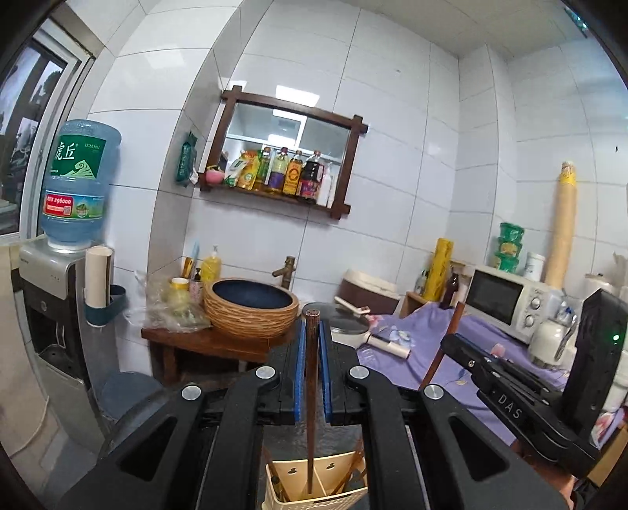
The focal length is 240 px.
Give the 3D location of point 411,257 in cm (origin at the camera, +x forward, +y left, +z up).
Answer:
(136.9, -58.7, 4.1)

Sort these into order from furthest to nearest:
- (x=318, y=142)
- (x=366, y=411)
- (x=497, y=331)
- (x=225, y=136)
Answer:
(x=318, y=142) > (x=225, y=136) > (x=497, y=331) > (x=366, y=411)

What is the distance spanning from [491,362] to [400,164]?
1343mm

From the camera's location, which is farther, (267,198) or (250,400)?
(267,198)

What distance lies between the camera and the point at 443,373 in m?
0.792

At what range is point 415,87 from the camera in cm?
116.2

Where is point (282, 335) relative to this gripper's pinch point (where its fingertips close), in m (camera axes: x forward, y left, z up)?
(0.795, 0.127, -0.247)

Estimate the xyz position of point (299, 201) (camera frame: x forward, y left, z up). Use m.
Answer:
(1.083, 0.066, 0.290)

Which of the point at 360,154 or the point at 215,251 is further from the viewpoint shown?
the point at 360,154

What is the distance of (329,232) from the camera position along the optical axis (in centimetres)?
124.0

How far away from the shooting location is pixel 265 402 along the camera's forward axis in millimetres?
67

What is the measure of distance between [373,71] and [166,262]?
5.093ft

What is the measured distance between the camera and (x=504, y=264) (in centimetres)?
88.8

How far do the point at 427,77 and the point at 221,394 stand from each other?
1.916m

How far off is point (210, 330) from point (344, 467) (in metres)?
0.718

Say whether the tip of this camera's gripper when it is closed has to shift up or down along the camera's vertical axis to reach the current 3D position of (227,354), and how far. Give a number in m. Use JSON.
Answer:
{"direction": "down", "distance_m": 0.275}

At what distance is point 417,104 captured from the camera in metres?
1.186

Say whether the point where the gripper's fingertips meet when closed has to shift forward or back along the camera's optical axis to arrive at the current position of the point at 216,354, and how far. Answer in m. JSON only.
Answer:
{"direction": "forward", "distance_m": 0.618}

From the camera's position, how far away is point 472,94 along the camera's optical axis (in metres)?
1.094

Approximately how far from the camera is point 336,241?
4.123 ft

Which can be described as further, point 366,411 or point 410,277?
point 410,277

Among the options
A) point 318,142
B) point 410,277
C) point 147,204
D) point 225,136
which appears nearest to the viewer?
point 147,204

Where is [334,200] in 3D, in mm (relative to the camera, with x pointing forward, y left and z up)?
(1176, -103, 321)

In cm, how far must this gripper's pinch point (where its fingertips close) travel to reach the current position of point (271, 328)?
74.5

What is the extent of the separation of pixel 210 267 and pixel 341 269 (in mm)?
674

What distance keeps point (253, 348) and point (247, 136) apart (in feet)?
3.260

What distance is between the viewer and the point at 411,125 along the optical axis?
1.208 m
